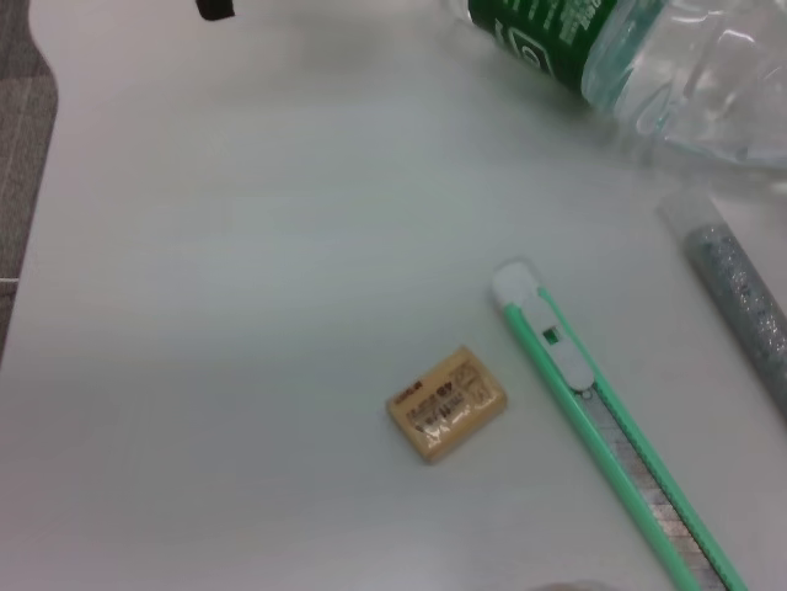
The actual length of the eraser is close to 1.2 inches.
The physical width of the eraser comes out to 0.9 inches.
